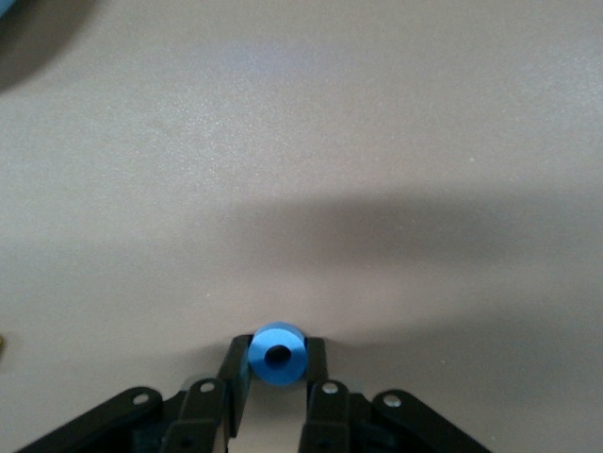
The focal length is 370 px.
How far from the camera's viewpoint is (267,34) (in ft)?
0.475

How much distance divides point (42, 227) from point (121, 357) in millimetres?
67

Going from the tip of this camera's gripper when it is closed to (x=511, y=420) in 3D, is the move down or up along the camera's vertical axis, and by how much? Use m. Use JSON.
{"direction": "down", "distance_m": 0.024}

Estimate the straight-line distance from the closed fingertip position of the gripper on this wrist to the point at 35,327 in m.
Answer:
0.112

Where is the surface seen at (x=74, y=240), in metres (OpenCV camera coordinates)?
(-0.100, 0.005, 0.159)

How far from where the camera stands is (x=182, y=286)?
15.8cm

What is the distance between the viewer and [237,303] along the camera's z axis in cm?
15.7

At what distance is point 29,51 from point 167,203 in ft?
0.278

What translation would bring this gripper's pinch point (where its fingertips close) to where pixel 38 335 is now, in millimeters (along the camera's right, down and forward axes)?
(-110, -11, 1)

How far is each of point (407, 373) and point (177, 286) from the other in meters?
0.106

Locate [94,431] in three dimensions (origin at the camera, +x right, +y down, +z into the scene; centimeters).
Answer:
(-5.6, 5.4, 9.6)

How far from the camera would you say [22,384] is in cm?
16.7

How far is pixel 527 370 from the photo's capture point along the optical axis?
0.154 m

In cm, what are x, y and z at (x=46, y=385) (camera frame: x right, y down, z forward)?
(-11.9, 7.3, 16.7)

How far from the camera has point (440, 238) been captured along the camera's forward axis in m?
0.150

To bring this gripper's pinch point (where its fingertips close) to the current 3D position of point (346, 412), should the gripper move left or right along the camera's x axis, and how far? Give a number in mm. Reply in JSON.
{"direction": "right", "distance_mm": 23}

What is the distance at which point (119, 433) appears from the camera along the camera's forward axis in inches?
3.81

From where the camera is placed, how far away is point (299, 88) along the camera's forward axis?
14.6 cm

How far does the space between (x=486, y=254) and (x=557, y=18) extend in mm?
94

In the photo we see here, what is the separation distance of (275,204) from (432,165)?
6.6 cm

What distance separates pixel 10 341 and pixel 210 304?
96 millimetres

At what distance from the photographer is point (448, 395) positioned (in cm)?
15.7
